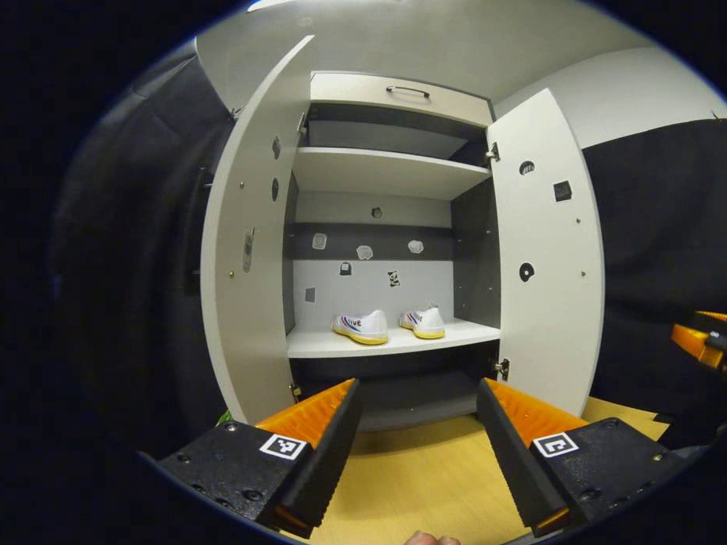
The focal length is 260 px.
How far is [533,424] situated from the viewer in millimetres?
70

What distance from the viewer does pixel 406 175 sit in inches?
24.46

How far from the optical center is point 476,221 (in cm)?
64.5

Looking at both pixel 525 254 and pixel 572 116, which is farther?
pixel 572 116

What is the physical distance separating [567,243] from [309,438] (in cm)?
46.1

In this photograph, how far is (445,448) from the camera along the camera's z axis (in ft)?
1.459

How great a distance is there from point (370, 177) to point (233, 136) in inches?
20.01

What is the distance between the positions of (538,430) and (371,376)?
733 mm

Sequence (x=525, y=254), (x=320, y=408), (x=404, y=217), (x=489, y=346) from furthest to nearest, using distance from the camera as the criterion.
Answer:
(x=404, y=217)
(x=489, y=346)
(x=525, y=254)
(x=320, y=408)

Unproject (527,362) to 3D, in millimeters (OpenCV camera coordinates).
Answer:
(331, 219, 409)

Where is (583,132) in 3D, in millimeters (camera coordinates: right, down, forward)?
(1294, -1041, 864)

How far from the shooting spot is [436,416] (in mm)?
456

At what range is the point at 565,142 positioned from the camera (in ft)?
0.929

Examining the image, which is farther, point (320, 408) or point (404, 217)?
point (404, 217)

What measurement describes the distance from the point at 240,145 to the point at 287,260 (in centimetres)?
45.8

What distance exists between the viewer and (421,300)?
808mm

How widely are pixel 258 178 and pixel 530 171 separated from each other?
0.497m

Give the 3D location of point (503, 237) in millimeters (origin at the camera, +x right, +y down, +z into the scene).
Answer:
(318, -94, 507)

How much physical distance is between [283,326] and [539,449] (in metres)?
0.443

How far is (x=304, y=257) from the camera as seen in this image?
75.7 centimetres

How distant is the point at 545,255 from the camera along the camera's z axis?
375 mm

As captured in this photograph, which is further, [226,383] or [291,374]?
[291,374]

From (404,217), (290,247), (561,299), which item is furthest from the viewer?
(404,217)
